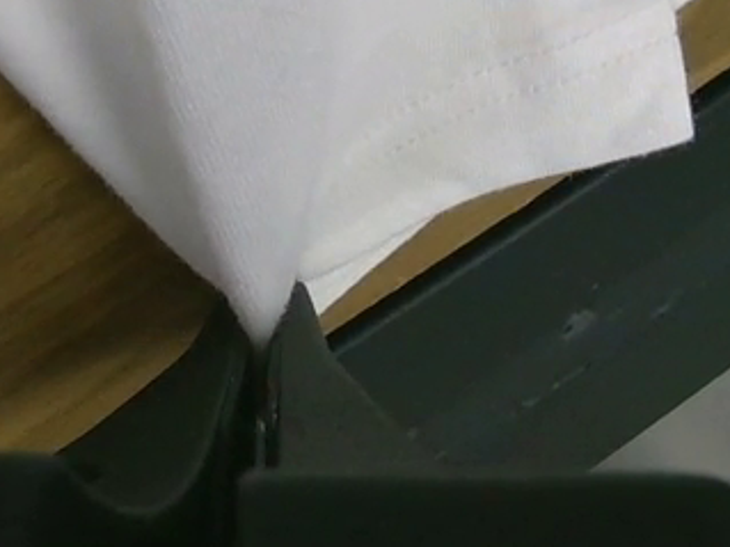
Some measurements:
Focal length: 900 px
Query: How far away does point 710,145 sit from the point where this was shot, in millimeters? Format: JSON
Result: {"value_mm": 202}
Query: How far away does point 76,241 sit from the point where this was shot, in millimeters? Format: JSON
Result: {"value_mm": 125}
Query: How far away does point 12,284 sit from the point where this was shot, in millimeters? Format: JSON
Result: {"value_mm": 124}
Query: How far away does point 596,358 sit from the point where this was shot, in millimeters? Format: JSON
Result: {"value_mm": 240}
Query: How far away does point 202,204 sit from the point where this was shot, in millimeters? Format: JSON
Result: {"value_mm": 116}
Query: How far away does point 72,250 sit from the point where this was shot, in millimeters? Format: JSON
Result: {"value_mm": 126}
